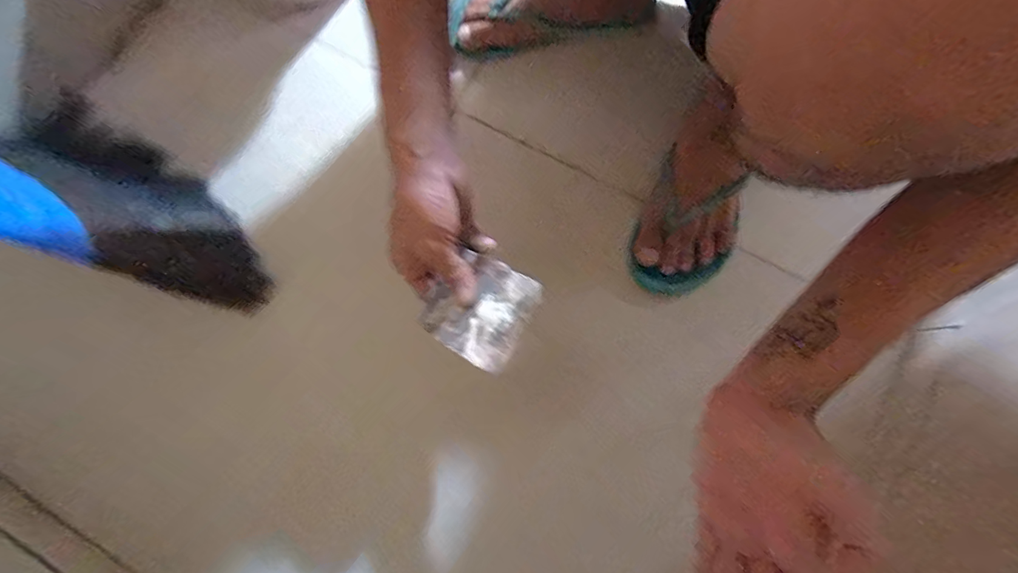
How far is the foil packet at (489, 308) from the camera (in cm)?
34.7
